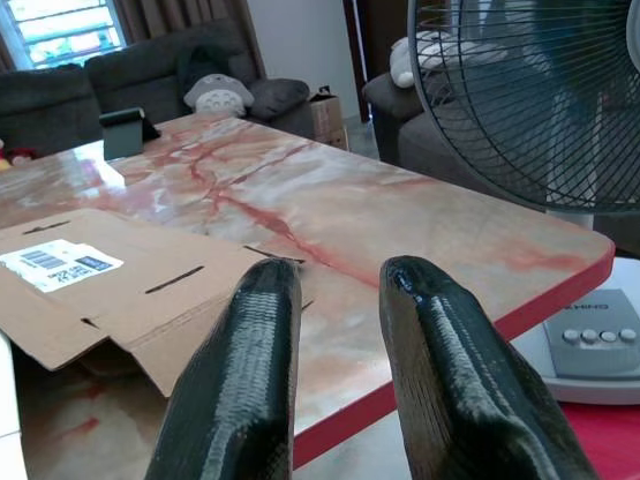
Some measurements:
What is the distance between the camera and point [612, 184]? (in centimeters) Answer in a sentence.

Point [612, 184] appears at a camera distance of 40.1 centimeters.

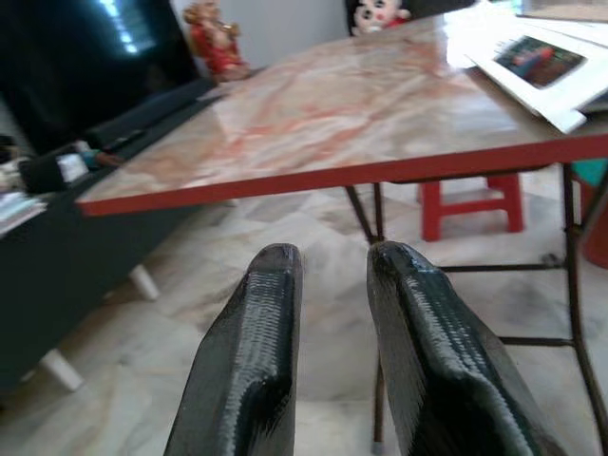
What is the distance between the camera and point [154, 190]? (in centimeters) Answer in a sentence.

Point [154, 190] appears at a camera distance of 41.3 centimeters.

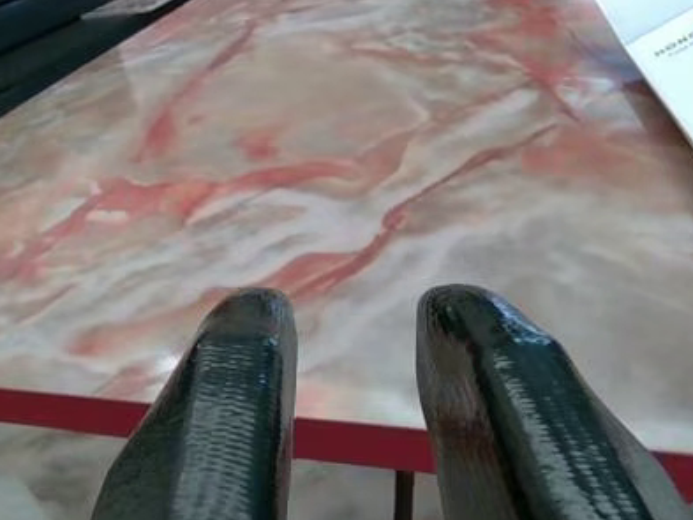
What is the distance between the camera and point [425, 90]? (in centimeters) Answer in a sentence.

Point [425, 90] appears at a camera distance of 43.1 centimeters.

